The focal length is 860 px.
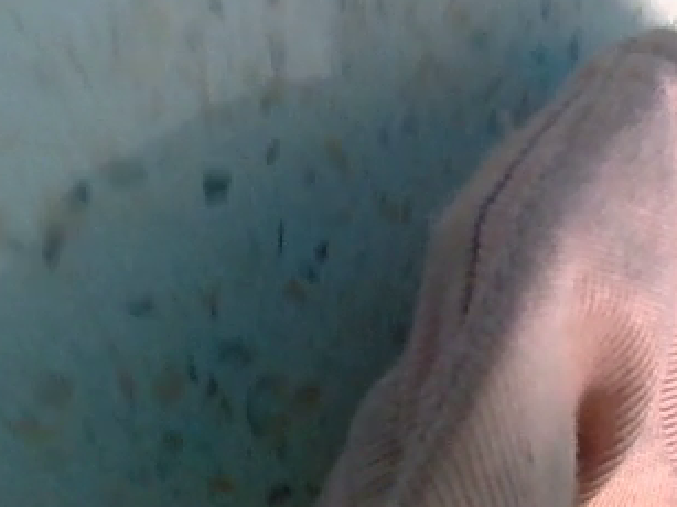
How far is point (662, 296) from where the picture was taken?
77mm

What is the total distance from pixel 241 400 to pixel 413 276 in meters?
0.03

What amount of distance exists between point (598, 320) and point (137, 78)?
0.05 metres

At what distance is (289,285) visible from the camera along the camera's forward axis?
93 mm

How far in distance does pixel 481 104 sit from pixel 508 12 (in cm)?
1.3

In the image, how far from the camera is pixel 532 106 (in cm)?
11.4

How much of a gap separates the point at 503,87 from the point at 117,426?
0.06m

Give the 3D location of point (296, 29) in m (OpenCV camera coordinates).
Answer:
(-0.004, -0.023, 0.091)

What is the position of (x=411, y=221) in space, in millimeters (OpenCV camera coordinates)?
(9, -4, 102)

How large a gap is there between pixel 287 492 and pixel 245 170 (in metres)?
0.04

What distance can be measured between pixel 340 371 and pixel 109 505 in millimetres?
28

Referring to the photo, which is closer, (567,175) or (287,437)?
(567,175)

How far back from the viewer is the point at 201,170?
0.281 ft

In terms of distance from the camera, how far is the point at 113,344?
82mm

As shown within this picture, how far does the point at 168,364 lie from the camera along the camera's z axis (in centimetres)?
8.5

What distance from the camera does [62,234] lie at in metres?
0.08

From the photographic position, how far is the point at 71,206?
0.257 ft

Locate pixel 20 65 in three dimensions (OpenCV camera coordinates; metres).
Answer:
(-0.026, -0.015, 0.075)

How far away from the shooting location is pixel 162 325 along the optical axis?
84 millimetres
